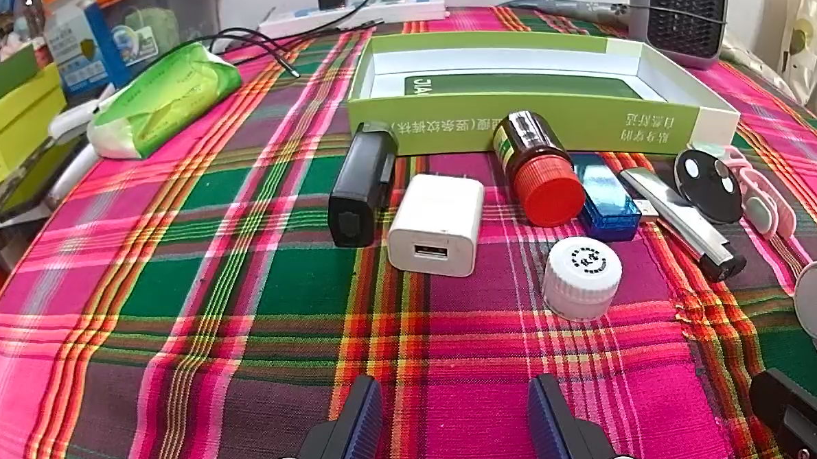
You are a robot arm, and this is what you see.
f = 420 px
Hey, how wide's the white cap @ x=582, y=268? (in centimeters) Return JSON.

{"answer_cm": 2.5}

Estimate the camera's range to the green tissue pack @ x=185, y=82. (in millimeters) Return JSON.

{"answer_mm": 274}

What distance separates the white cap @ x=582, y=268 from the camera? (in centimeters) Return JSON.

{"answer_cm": 13.9}

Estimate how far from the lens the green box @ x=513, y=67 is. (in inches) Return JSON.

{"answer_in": 12.6}

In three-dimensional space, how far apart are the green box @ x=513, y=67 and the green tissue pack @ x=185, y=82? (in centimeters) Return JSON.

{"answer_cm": 27.8}

